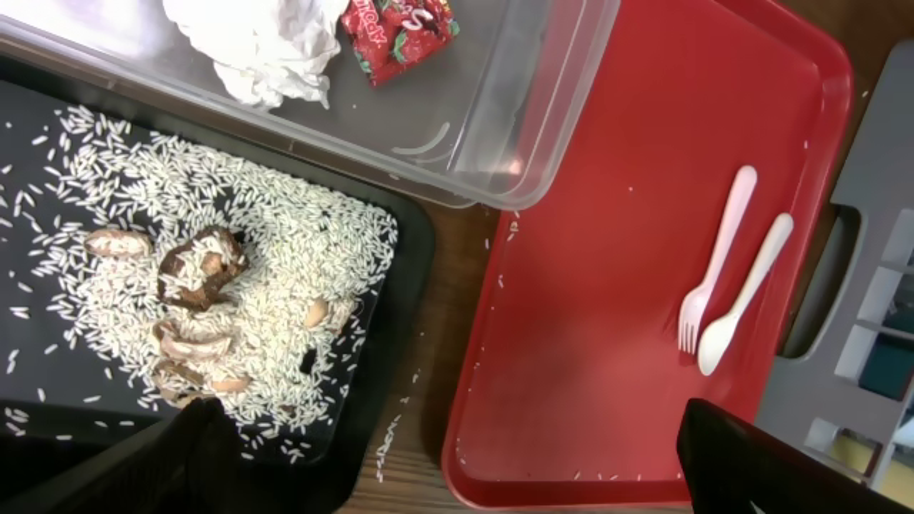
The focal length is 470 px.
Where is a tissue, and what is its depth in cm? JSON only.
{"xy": [264, 52], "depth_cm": 21.4}
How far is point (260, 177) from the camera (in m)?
0.247
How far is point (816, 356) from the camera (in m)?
0.401
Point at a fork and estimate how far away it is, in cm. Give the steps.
Position in the image: (714, 271)
Opposite edges: (680, 351), (746, 166)
Span in the image = sqrt((746 - 680)^2 + (351 - 166)^2) = 196 px
Real span: about 15.9 cm
Distance = focal length * real span / span in the image = 470 * 15.9 / 196 = 38.1 cm
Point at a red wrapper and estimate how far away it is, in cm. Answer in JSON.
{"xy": [397, 22], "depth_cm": 23.8}
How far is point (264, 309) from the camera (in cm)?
25.7
